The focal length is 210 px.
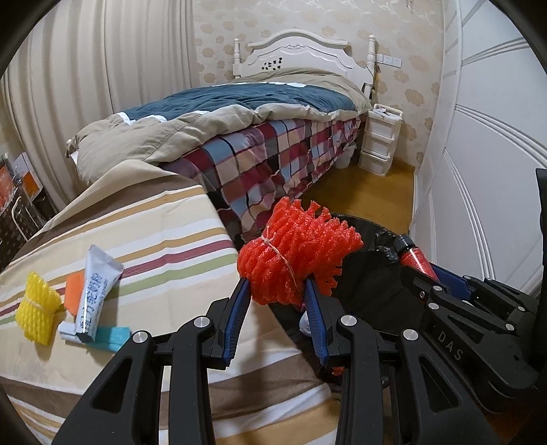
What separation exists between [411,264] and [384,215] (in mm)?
1240

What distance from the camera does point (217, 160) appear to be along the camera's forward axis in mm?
456

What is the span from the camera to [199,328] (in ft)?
0.236

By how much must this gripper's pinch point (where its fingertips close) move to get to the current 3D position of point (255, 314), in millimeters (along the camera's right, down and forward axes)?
(-14, 27, 15)

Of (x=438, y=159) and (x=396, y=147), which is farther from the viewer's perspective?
(x=396, y=147)

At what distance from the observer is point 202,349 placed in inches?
2.56

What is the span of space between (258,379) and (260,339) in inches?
1.16

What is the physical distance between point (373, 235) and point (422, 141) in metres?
1.846

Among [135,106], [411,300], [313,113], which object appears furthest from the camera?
[135,106]

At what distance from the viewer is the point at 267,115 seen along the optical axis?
55.6 cm

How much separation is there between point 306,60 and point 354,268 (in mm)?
2064

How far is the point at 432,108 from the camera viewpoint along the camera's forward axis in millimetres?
1210

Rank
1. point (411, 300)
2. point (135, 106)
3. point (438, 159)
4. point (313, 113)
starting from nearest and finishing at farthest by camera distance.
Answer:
point (411, 300), point (313, 113), point (438, 159), point (135, 106)

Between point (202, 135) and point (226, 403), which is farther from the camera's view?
point (202, 135)

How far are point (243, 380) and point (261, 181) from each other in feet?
1.867

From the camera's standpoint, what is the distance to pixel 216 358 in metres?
0.063

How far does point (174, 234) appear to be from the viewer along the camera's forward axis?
8.05 inches

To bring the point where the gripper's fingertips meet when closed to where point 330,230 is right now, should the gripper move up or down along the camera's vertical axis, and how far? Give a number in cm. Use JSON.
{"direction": "up", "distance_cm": 3.4}

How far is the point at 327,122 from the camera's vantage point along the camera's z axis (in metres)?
0.932

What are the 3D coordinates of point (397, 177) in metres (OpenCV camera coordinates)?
(1.088, -0.462, 1.596)

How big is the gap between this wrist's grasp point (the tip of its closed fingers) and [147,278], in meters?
0.121

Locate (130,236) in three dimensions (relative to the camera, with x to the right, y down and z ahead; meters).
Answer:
(-0.169, 0.007, 0.203)

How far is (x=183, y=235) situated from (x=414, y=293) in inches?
8.49

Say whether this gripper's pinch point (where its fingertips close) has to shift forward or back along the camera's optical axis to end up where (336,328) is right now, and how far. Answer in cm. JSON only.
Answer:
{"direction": "back", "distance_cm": 5.6}

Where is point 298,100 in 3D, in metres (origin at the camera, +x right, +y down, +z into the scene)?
(0.090, -0.499, 0.695)

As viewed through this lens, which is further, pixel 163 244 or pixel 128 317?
pixel 163 244

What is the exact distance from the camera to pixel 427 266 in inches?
5.35
